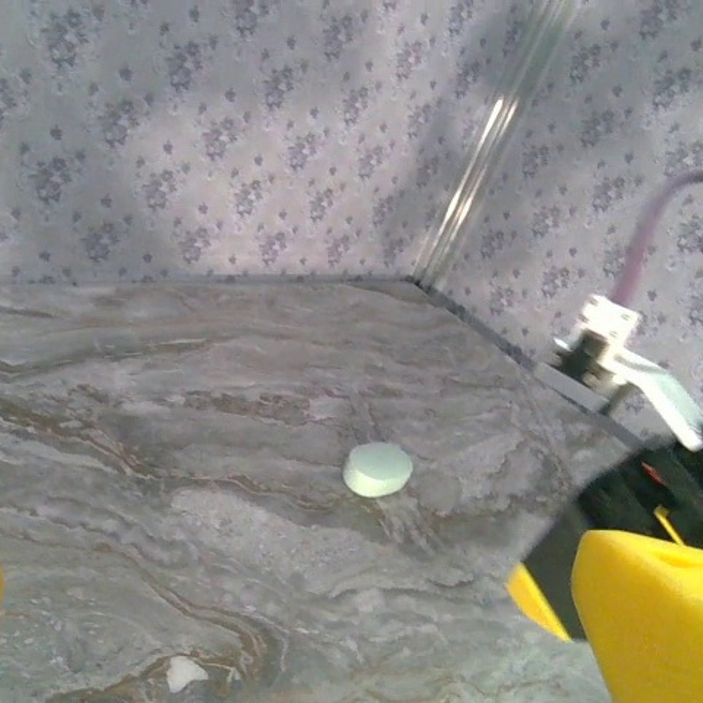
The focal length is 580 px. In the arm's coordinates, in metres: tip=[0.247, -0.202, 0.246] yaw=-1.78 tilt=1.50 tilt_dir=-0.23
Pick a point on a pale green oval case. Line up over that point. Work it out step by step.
Pale green oval case: pixel (378, 469)
Spot straight below the gripper: below the picture
Offset right in the picture ≈ 0.144 m
Offset up in the picture ≈ 0.287 m
Picture right, in the arm's axes = (cos(yaw), sin(yaw)) = (cos(-1.78), sin(-1.78)) = (-0.208, -0.978)
Picture up, in the arm's axes = (-sin(yaw), cos(yaw)) = (0.978, -0.208)
Move = offset right × picture right + offset up × picture up = 0.144 × (-0.208, -0.978) + 0.287 × (0.978, -0.208) = (0.251, -0.201) m
New position = tip + move = (0.247, -0.202) + (0.251, -0.201) = (0.498, -0.403) m
Distance to move = √(0.251² + (-0.201)²) = 0.322 m
Lined up to begin with (within 0.02 m)? 0.322 ≥ 0.02, so no
